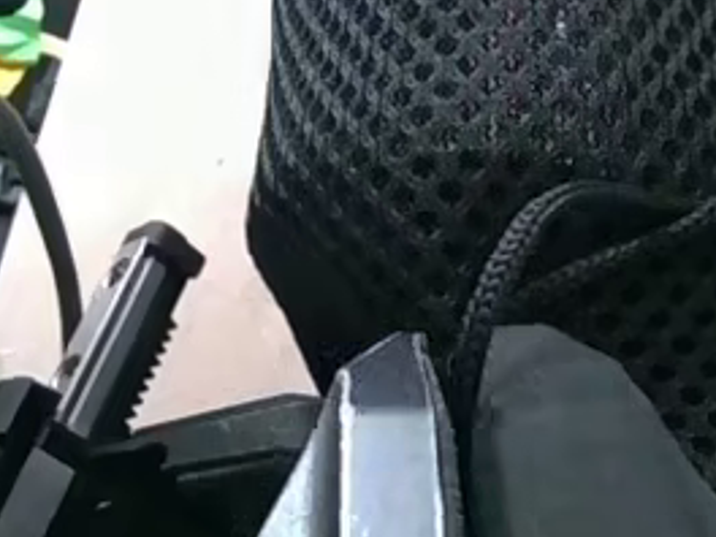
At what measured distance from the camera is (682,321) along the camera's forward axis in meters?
0.134

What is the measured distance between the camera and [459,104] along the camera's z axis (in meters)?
0.143

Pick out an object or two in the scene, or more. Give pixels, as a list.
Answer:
- mesh (581, 58)

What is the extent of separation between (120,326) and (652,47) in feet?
0.293

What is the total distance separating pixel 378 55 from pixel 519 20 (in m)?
0.022

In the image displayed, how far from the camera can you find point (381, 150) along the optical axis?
148mm

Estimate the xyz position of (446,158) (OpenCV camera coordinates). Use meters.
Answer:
(0.012, -0.014, 0.141)

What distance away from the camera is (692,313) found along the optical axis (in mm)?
135

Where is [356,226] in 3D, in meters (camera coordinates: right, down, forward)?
(0.000, -0.006, 0.150)

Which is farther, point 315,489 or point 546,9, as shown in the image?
point 546,9

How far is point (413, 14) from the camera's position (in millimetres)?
158

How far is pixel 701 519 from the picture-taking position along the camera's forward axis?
6.5 centimetres

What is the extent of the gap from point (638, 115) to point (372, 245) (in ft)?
0.127

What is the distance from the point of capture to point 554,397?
0.076 meters

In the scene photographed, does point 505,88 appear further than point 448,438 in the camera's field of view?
Yes

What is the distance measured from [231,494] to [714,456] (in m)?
0.065

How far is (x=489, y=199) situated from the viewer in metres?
0.138
